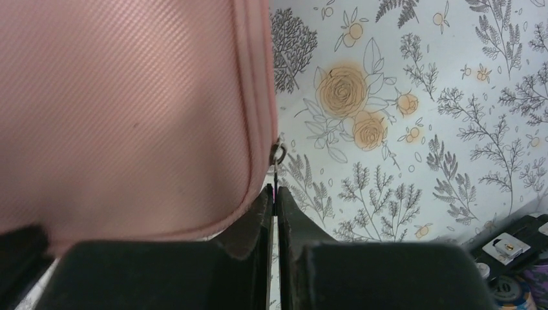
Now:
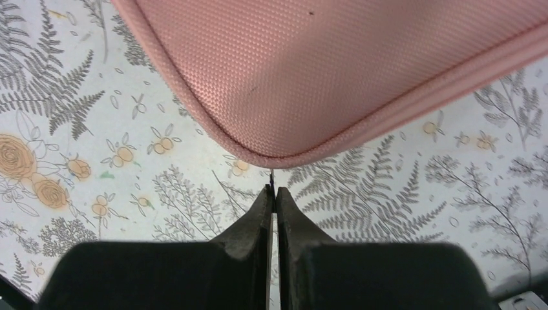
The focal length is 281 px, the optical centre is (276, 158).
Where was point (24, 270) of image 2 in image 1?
out of view
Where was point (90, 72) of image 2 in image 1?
out of view
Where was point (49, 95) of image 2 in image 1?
out of view
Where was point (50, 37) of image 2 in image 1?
out of view
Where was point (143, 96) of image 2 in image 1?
out of view
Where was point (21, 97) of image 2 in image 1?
out of view
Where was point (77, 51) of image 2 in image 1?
out of view
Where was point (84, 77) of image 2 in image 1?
out of view
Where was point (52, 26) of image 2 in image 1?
out of view
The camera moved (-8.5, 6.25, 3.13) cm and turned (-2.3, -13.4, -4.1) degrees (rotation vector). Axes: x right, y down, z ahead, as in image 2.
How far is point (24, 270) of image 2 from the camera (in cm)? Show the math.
In image 1: out of view, so can't triangulate
Depth by eye: about 26.9 cm
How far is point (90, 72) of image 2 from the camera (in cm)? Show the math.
In image 1: out of view, so can't triangulate
Depth by eye: about 20.1 cm
